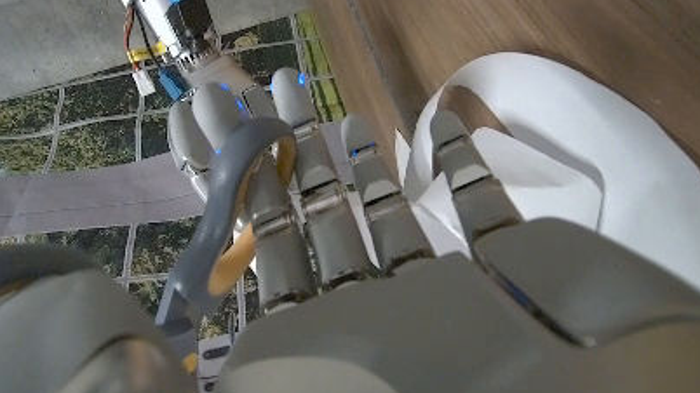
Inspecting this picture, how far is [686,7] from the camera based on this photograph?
0.628 ft

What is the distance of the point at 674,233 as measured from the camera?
21.1 cm

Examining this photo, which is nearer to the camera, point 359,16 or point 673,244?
point 673,244

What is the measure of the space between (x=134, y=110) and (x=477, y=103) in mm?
800

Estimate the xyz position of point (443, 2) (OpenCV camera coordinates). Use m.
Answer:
(0.085, -0.169, 0.377)

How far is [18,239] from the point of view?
64.5 cm

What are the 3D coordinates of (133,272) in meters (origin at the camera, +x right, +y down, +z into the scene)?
(-0.392, 0.126, 0.653)

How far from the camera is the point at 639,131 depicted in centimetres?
21.9

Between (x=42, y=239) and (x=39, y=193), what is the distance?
4.59 inches

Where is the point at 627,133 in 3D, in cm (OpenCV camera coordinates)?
(14.4, -3.1, 22.6)

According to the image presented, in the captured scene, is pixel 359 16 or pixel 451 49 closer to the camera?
pixel 451 49

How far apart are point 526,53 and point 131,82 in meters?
0.917

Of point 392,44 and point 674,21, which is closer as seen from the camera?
point 674,21

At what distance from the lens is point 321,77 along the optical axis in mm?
913

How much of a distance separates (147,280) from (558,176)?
0.642 meters

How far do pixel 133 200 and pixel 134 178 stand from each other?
5.4cm

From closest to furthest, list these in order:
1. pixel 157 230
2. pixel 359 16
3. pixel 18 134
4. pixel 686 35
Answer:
pixel 686 35, pixel 359 16, pixel 157 230, pixel 18 134

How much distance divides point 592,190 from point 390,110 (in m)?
0.356

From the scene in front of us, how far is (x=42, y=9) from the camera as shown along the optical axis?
0.800 m

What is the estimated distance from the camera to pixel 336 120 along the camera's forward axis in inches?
33.85

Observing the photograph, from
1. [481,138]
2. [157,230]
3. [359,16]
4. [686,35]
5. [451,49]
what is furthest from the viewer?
[157,230]

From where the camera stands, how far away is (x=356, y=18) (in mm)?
636

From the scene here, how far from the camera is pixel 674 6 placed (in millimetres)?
196
